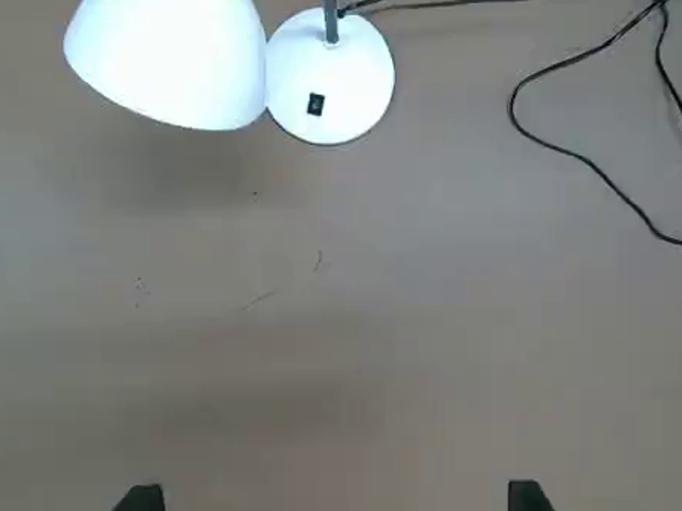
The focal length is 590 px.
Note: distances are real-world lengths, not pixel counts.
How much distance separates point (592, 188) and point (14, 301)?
2.061 ft

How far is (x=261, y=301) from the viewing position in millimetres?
633

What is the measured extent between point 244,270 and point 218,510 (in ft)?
0.862

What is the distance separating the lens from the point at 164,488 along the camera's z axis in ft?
2.104

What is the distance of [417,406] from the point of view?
2.034 ft

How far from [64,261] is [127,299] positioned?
0.258 feet

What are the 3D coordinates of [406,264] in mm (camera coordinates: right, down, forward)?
(70, 10, 621)

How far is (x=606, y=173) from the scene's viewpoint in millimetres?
605

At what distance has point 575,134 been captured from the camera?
23.88 inches

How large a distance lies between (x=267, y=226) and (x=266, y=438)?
228 mm

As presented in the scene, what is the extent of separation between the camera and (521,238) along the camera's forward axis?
24.11 inches

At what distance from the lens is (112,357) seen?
0.646 metres

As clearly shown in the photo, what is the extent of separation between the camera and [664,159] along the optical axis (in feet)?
1.967

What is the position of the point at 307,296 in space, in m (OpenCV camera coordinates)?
(-0.035, 0.044, 0.629)

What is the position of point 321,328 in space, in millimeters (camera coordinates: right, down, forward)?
(-20, 78, 628)

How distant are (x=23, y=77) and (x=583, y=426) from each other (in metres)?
0.700

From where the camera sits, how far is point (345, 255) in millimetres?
625

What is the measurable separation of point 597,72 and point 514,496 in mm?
582
